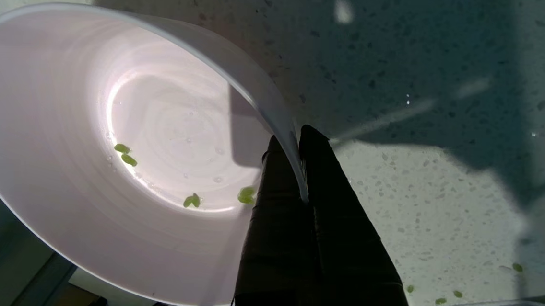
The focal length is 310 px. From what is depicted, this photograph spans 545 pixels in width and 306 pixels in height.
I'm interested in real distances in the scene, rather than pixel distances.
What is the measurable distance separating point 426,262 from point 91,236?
19.8 centimetres

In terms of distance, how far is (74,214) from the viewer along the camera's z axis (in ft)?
0.459

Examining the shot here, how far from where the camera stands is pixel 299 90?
0.138 m

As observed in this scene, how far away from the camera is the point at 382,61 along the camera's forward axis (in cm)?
12.5

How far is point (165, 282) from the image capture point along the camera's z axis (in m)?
0.144

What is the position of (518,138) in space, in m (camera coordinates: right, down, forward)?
(0.111, -0.007, 0.137)

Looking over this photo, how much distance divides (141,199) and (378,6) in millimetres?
139

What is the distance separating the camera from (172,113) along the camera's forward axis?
0.137 meters

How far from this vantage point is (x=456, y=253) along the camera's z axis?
0.193m

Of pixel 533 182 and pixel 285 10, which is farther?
pixel 533 182

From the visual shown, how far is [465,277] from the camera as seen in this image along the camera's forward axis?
8.11 inches

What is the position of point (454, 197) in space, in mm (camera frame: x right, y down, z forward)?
(98, 24, 164)

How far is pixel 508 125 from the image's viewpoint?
0.440 feet

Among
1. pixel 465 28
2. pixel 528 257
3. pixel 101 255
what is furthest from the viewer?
pixel 528 257

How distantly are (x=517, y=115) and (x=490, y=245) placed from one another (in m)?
0.094

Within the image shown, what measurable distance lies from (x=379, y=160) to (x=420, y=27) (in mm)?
66

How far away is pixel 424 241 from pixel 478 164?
0.064 metres

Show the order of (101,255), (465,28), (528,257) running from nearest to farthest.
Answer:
(465,28) → (101,255) → (528,257)

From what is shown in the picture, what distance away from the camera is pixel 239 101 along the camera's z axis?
131 millimetres

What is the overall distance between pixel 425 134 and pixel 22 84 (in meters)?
0.169

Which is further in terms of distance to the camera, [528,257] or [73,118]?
[528,257]

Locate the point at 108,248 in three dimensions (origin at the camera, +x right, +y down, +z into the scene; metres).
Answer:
(-0.077, 0.044, 0.144)

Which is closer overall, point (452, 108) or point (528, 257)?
point (452, 108)
